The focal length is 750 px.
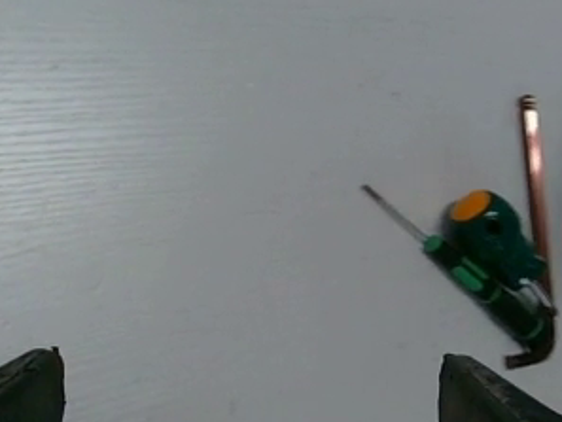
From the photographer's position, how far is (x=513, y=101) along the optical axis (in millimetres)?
454

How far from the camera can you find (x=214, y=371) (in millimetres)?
335

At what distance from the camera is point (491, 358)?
0.42m

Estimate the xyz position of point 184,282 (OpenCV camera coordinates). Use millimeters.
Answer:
(-44, 33, 334)

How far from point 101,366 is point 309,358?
104 millimetres

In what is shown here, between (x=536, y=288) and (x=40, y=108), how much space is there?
0.949ft

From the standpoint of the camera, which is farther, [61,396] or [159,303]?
[159,303]

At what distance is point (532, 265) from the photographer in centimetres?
41.1

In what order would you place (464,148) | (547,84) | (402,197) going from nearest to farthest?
(402,197), (464,148), (547,84)

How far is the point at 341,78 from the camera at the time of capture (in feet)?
1.29

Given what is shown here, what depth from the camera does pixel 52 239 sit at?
30.8cm

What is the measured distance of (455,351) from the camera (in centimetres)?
40.9

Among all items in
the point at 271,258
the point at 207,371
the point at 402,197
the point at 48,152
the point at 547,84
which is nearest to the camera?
the point at 48,152

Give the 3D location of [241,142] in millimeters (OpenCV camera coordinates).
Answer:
(-19, -31, 358)

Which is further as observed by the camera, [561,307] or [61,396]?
[561,307]

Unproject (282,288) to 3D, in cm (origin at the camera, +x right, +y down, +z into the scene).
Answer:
(0.1, 3.8, 35.9)

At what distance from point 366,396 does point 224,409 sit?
8.0 centimetres

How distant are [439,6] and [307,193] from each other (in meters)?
0.14

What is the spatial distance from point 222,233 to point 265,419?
3.55 inches

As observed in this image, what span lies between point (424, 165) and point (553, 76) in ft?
0.41

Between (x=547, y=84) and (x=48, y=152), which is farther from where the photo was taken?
(x=547, y=84)

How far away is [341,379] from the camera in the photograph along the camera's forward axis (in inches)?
14.53

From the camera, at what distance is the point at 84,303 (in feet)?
1.02
